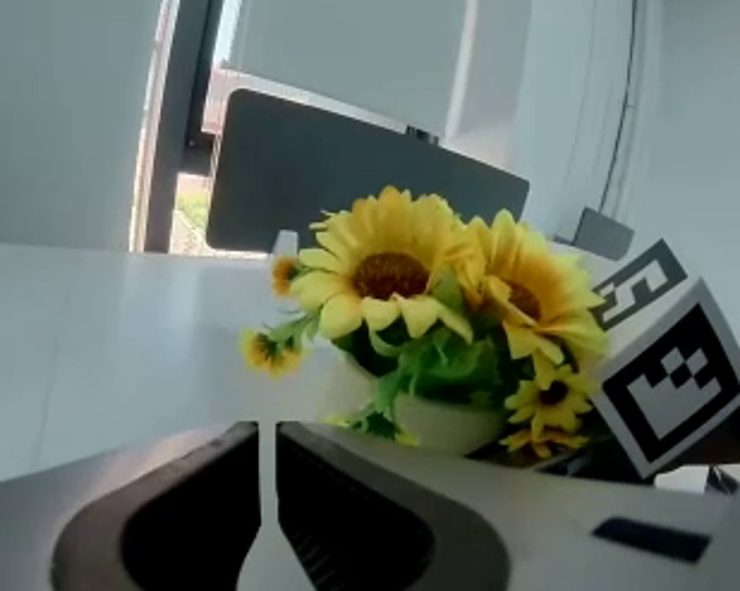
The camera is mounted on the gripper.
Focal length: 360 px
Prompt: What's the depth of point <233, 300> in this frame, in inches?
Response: 15.5 in

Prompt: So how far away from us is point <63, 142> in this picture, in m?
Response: 0.411 m

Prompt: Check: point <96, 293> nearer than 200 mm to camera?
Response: no

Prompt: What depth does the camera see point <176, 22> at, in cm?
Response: 51.3 cm

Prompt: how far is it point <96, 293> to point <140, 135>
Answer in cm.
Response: 35.5 cm

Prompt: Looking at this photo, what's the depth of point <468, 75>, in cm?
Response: 99.0 cm

